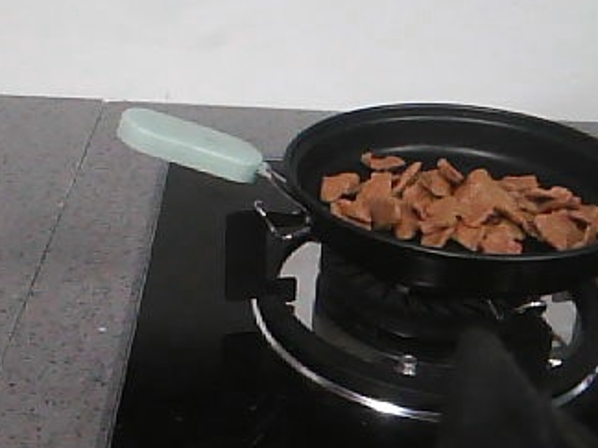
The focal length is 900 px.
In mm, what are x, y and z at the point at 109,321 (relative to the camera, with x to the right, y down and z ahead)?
(-97, 50, 460)

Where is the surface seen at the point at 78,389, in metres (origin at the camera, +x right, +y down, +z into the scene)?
(-0.102, 0.077, 0.414)

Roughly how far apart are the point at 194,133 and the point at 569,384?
20.6 cm

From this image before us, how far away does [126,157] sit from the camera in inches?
24.53

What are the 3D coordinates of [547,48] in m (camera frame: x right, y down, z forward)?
(0.186, -0.132, 0.702)

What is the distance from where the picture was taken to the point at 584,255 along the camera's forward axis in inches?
14.61

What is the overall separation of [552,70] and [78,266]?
404mm

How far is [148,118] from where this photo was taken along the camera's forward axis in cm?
38.8

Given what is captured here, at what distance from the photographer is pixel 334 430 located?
400 millimetres

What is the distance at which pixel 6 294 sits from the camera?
47.5 cm

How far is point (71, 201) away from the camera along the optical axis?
565 mm

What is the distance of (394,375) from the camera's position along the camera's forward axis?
0.413 m

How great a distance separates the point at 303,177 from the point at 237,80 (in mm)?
280

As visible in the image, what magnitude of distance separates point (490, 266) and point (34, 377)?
21.4cm

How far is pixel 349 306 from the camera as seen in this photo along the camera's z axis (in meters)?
0.443

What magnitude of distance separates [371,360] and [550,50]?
0.373 meters

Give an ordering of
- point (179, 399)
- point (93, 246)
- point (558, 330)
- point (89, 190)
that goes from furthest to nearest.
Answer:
point (89, 190) → point (93, 246) → point (558, 330) → point (179, 399)

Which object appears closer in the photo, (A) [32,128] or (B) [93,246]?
(B) [93,246]

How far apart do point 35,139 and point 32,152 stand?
2.1cm

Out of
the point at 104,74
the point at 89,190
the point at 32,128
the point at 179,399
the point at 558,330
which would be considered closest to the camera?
the point at 179,399

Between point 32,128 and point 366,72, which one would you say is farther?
point 366,72

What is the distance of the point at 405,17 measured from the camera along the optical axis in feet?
2.245
